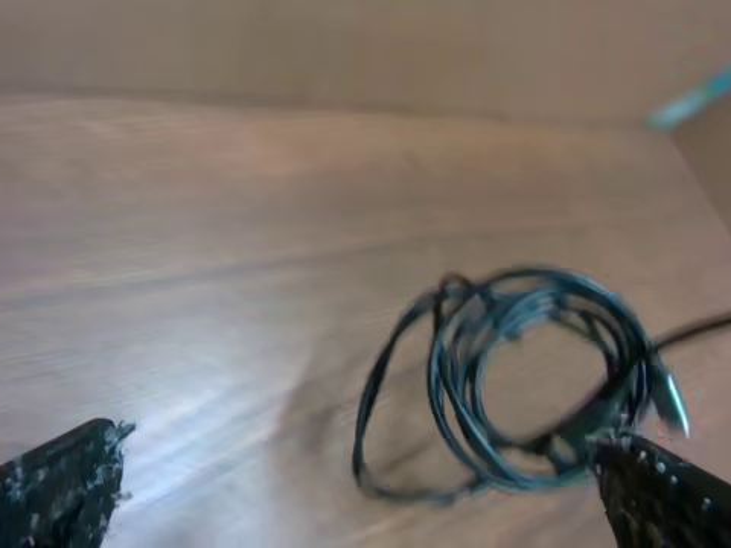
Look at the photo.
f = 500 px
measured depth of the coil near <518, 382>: 47 cm
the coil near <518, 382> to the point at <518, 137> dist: 34 cm
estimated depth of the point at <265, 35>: 41 cm
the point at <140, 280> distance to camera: 35 cm
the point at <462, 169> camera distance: 57 cm
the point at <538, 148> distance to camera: 66 cm
